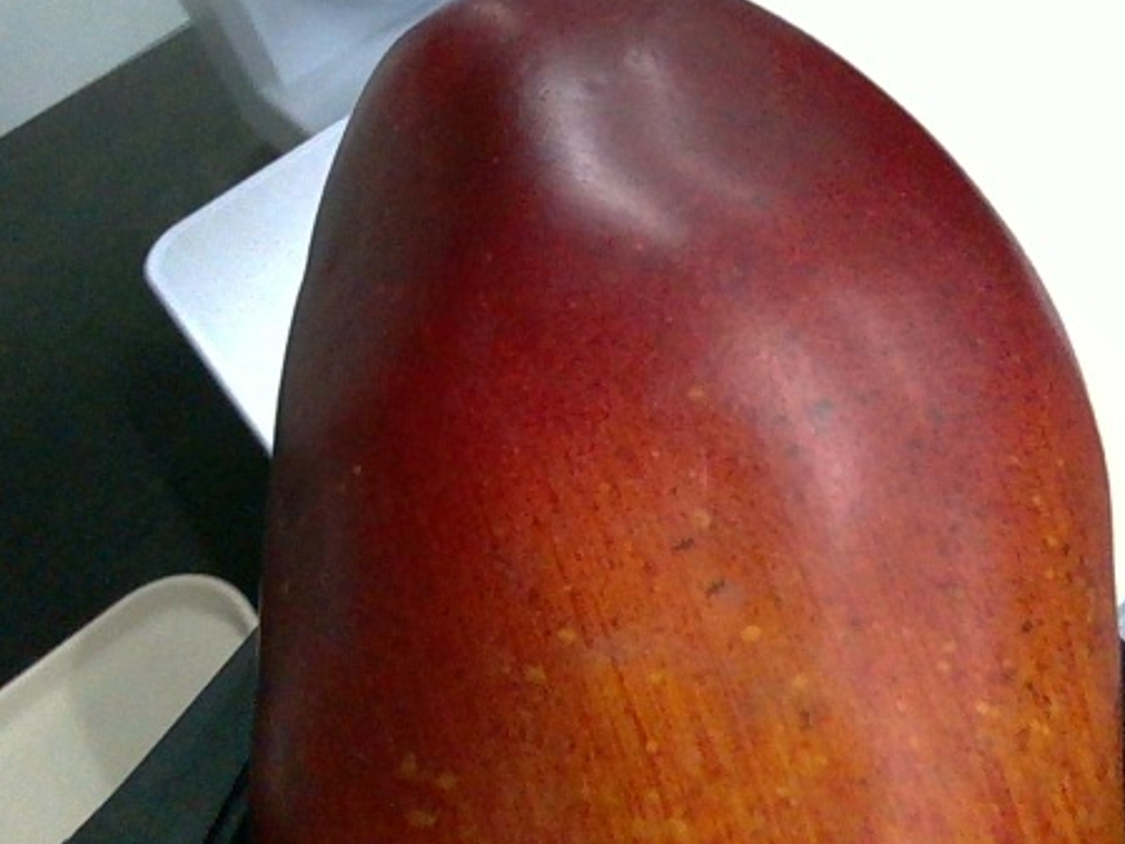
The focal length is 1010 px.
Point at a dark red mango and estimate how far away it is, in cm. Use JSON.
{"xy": [687, 592], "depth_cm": 5.9}
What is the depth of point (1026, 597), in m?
0.061
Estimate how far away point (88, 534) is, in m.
0.380
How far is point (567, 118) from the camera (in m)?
0.074
